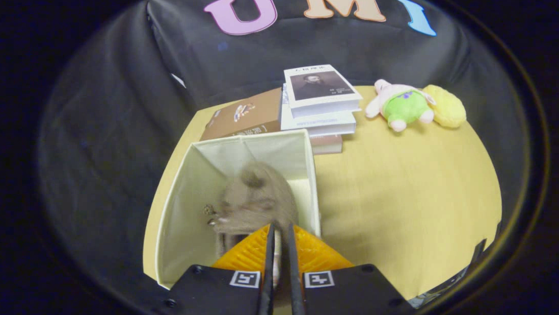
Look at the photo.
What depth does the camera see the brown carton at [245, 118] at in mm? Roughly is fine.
The camera is 455 millimetres from the brown carton at [245, 118].
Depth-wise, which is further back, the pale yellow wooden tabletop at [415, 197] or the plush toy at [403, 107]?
The plush toy.
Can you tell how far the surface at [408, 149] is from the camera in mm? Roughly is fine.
The camera is 331 millimetres from the surface at [408, 149].
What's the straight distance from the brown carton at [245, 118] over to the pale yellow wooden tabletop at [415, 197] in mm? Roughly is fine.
That's roughly 488 millimetres.
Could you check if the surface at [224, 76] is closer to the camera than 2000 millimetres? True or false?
True
